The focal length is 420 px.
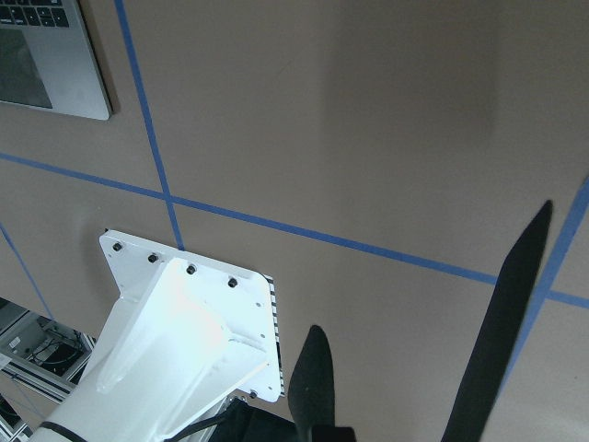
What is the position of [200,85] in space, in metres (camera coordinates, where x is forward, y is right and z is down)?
(0.387, -0.086, -0.123)

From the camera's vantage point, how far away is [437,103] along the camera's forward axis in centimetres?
30.9

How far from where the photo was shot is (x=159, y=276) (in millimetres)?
516

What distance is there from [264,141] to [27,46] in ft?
0.902

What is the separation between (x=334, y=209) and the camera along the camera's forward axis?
1.330 ft

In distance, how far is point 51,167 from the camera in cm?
56.4

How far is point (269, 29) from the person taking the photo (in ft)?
1.085

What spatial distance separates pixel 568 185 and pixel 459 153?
0.255 feet

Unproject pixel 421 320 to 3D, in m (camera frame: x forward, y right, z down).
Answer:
(0.442, 0.131, 0.105)

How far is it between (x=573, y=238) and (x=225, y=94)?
0.309m

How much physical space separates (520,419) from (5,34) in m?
0.686

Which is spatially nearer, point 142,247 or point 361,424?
point 142,247

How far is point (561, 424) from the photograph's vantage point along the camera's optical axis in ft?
1.444

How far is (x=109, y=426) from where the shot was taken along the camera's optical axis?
1.486ft

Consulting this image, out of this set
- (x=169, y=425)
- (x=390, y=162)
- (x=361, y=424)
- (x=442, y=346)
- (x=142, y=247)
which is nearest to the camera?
(x=390, y=162)

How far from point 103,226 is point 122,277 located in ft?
0.265

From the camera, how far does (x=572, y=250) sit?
1.080ft

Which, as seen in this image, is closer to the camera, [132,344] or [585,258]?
[585,258]

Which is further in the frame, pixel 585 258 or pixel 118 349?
pixel 118 349

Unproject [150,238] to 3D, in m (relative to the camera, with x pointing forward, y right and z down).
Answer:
(0.562, -0.191, 0.026)

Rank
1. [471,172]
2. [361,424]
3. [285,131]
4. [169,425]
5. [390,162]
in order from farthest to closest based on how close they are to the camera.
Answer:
1. [361,424]
2. [169,425]
3. [285,131]
4. [390,162]
5. [471,172]

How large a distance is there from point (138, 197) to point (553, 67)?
44.3cm

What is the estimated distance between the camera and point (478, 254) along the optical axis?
0.368 meters
